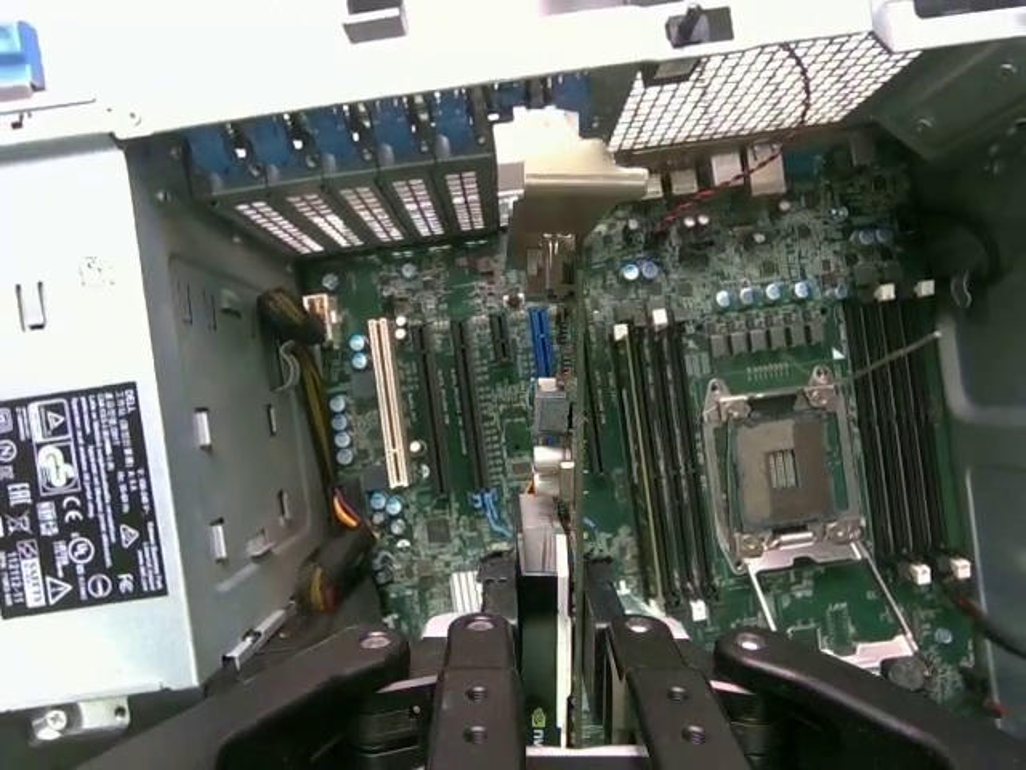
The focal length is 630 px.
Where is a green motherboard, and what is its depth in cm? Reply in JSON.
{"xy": [754, 297], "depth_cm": 32.8}
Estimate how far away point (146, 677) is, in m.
0.185
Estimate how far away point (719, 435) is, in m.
0.327
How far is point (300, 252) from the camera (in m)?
0.313
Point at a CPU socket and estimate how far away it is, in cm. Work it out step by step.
Position in the image: (778, 445)
Opposite edges: (771, 391), (790, 545)
Span in the image = sqrt((790 - 771)^2 + (545 - 391)^2) = 155 px
Physical span ≈ 8.0 cm
Distance = focal length * physical span / span in the image = 630 * 8.0 / 155 = 32.5 cm
